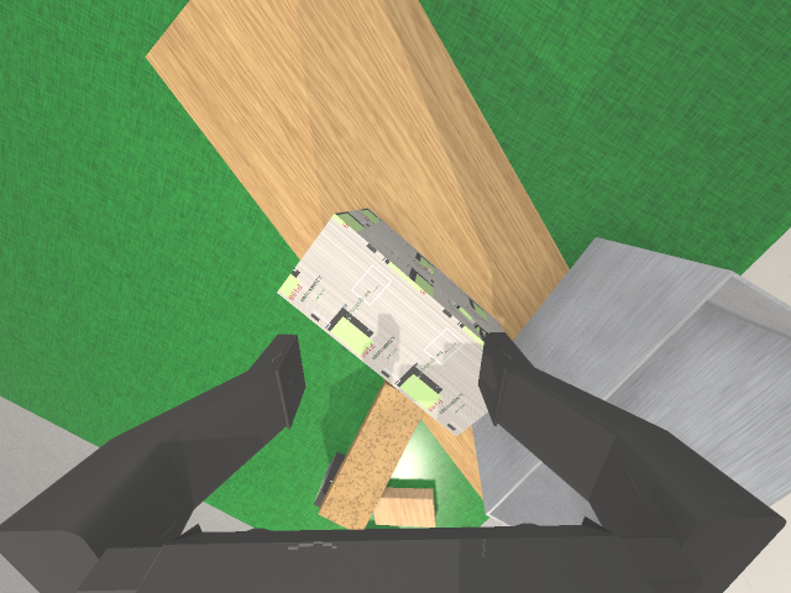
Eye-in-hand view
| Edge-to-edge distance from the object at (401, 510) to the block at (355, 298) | 18.9 cm |
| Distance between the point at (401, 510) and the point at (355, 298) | 34.1 cm |
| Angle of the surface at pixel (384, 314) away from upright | 90° |
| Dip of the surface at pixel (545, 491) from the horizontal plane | 90° |
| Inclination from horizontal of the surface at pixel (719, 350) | 90° |
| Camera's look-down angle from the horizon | 70° |
